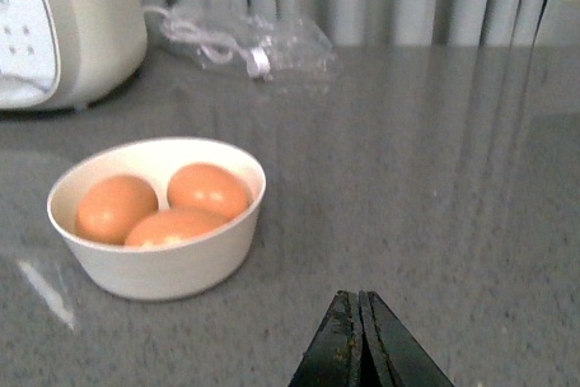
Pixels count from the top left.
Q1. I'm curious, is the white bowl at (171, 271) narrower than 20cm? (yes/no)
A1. Yes.

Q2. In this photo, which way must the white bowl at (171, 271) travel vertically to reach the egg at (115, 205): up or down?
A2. Up.

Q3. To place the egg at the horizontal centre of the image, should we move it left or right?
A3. Right.

